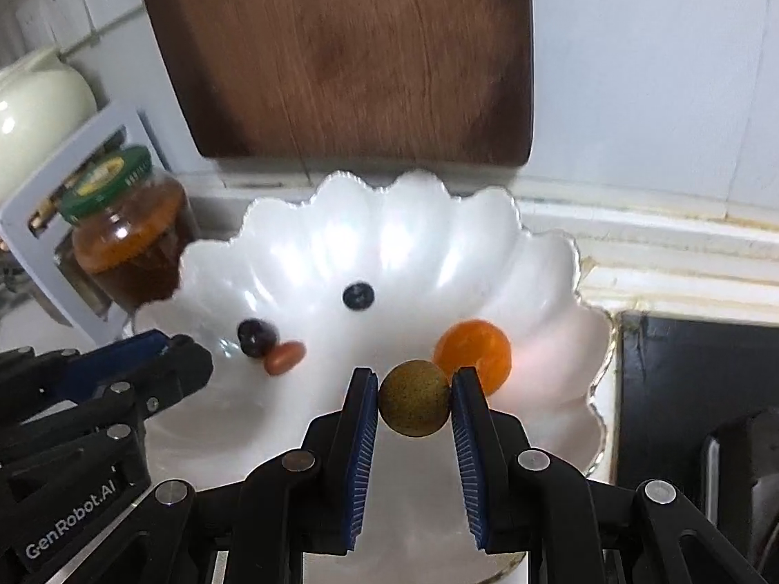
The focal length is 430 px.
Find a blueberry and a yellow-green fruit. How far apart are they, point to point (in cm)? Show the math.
Blueberry: pixel (255, 333), depth ≈ 27.1 cm
Yellow-green fruit: pixel (413, 399), depth ≈ 11.5 cm
Gap across the image ≈ 10.6 cm
Depth gap = 27.1 - 11.5 = 15.6 cm
Straight-line distance = √(gap across the image² + depth gap²) = √(10.6² + 15.6²) = 18.9 cm
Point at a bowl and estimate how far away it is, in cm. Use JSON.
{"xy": [440, 259], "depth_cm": 30.6}
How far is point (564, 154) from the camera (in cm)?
27.2
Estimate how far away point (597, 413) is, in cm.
16.6
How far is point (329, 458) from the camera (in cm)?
8.1
